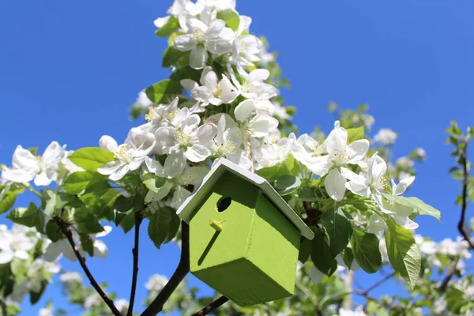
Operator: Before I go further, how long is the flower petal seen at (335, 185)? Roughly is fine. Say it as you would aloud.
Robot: Twenty-one millimetres.
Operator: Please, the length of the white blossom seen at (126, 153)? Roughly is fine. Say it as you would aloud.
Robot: Forty-five millimetres.
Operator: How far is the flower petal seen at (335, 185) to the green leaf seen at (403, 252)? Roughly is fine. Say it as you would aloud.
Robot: Sixty-three millimetres.
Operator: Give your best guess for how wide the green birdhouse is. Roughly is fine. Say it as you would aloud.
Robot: Sixty-eight millimetres.
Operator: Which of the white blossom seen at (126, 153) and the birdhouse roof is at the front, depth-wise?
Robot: The birdhouse roof.
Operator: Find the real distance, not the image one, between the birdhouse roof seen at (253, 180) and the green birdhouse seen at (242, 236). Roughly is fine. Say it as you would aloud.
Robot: Thirty-four millimetres.
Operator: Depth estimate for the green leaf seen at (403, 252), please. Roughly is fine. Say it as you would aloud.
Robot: Four hundred seventy-two millimetres.
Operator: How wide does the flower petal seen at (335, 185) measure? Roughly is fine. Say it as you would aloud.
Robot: Fourteen millimetres.
